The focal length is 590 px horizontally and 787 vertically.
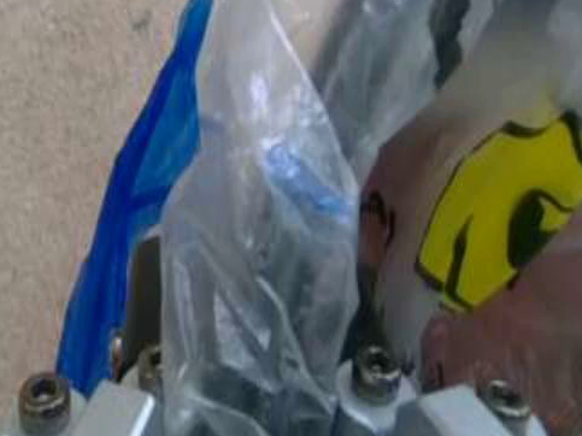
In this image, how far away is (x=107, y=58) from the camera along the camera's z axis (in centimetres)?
31.9

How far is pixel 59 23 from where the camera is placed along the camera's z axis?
31.1cm

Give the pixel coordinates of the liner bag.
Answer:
(281, 199)

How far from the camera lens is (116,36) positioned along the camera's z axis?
32.3 cm

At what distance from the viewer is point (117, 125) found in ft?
1.039

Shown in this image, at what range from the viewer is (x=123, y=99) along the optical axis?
1.049 ft

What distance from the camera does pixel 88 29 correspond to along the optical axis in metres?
0.317

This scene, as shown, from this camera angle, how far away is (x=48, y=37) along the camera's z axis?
1.008ft

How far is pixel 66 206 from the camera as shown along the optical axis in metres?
0.300

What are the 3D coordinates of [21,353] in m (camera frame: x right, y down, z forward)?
(-0.139, 0.053, 0.285)
